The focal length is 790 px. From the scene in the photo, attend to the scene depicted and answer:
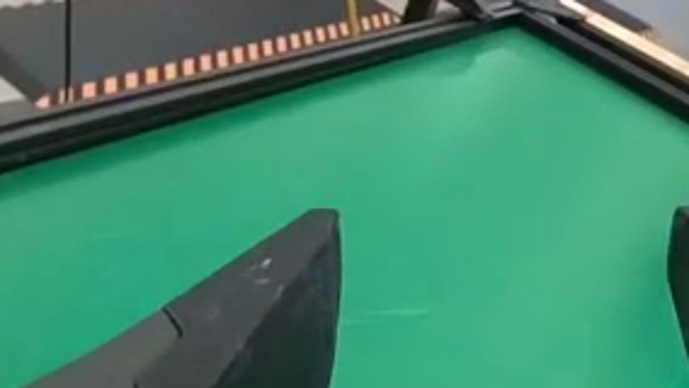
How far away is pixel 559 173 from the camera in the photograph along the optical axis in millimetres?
537

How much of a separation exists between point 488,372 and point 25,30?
204.2 centimetres

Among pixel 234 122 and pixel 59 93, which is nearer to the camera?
pixel 234 122

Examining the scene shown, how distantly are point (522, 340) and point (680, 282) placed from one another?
30.2 cm

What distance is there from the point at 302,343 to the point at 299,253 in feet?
0.033

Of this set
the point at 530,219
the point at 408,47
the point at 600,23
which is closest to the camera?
the point at 530,219

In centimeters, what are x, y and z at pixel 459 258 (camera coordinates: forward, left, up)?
(43.3, -6.4, -3.5)

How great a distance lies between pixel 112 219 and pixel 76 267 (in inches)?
1.49

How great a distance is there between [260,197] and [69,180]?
95 mm

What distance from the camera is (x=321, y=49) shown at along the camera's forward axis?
0.567m

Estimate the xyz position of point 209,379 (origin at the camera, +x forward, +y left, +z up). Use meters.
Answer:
(0.065, 0.010, -0.015)

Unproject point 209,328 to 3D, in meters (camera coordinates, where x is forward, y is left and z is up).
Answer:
(0.074, 0.012, -0.012)

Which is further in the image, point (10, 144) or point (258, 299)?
point (10, 144)

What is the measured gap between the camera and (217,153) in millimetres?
454

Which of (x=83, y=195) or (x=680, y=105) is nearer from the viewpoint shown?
(x=83, y=195)

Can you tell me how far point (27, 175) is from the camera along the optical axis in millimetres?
400

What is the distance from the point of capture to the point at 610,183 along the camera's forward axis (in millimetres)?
547

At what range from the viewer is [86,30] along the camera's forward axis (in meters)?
2.198

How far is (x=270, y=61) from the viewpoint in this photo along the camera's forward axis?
530mm

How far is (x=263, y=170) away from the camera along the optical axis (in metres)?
0.452

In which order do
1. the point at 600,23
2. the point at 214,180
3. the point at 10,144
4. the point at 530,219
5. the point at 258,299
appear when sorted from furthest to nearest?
the point at 600,23 → the point at 530,219 → the point at 214,180 → the point at 10,144 → the point at 258,299

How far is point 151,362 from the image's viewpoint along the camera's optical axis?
0.224 ft

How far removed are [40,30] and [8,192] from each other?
1923mm
